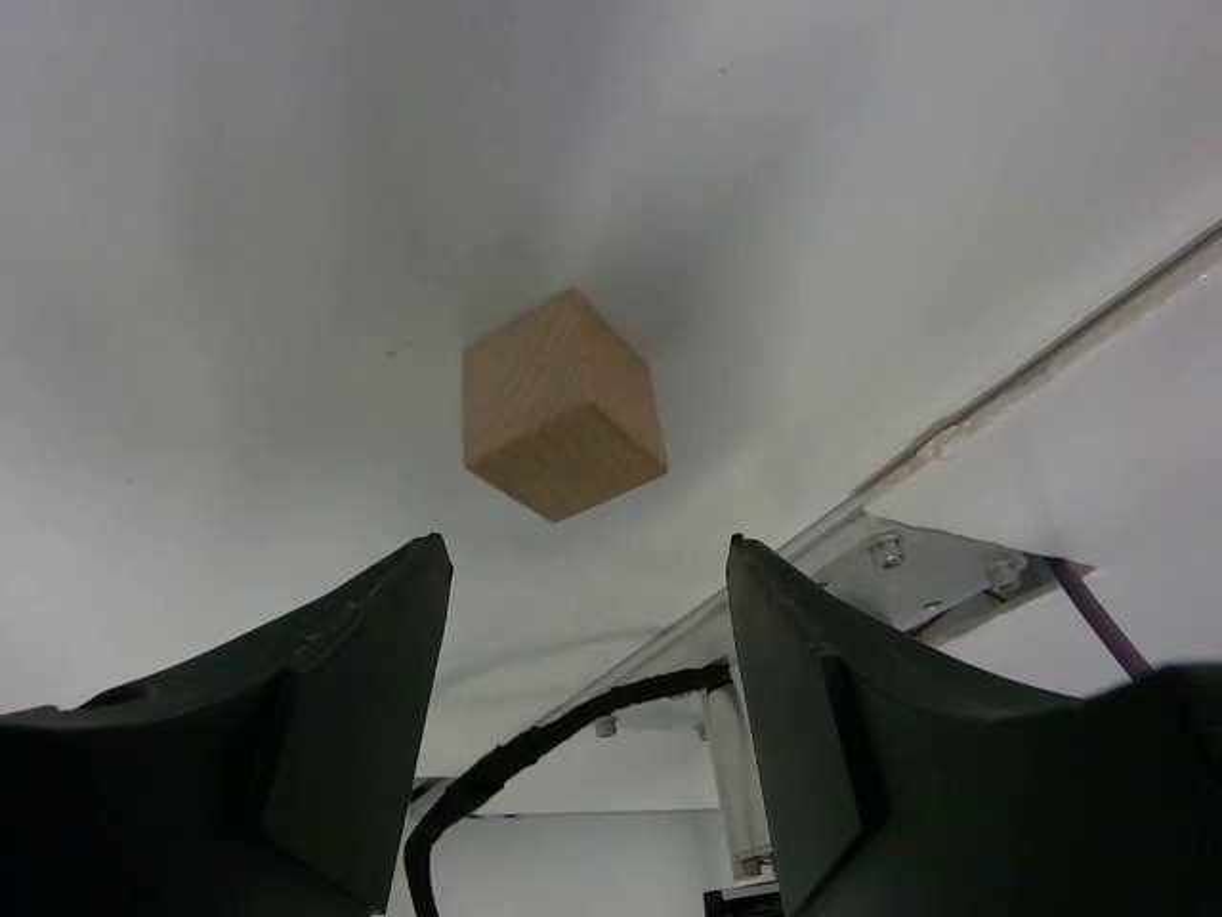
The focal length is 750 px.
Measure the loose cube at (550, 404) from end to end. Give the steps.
Actual size ≈ 4.1 cm
Endpoints: (513, 320), (596, 505)
Size in the image = √((596 − 513)² + (505 − 320)²) = 203 px
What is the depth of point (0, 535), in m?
0.189
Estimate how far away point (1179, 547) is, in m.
0.279
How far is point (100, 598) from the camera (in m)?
0.222
